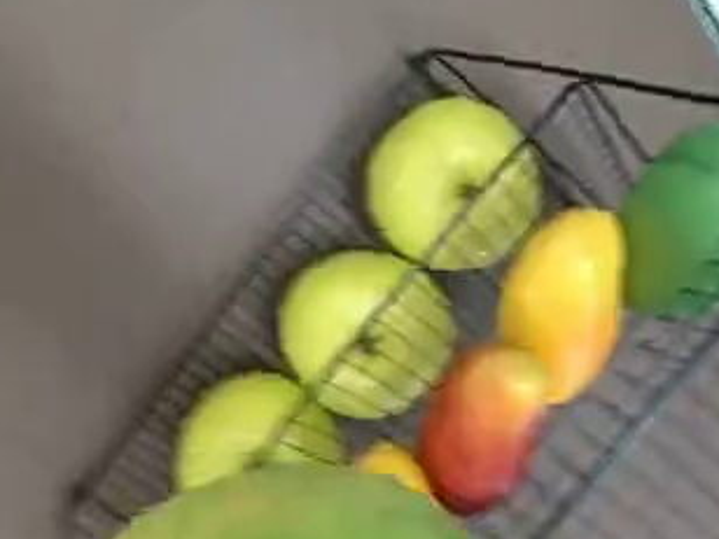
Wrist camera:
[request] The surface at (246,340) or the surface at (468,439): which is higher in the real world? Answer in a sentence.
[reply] Of the surface at (246,340) and the surface at (468,439), the surface at (468,439) is higher.
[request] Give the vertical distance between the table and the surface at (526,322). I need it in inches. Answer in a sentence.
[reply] Relative to the table, the height of the surface at (526,322) is 8.0 in.
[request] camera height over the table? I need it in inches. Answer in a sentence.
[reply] The camera is 25.5 in above the table.
